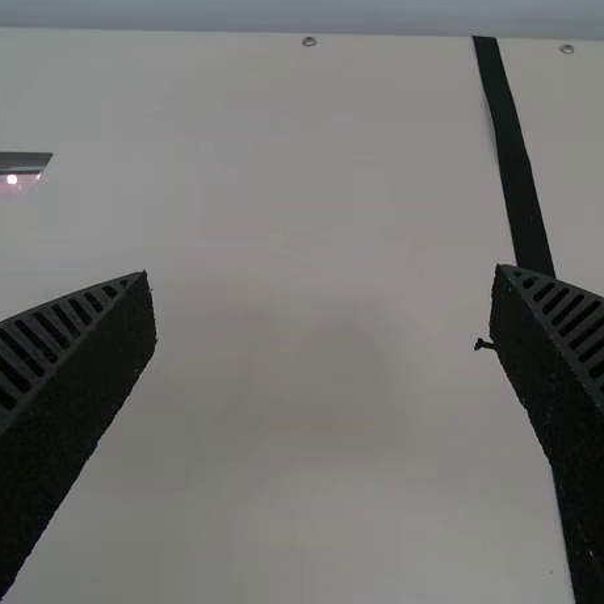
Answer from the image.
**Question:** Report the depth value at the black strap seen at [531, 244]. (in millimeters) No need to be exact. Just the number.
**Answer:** 353

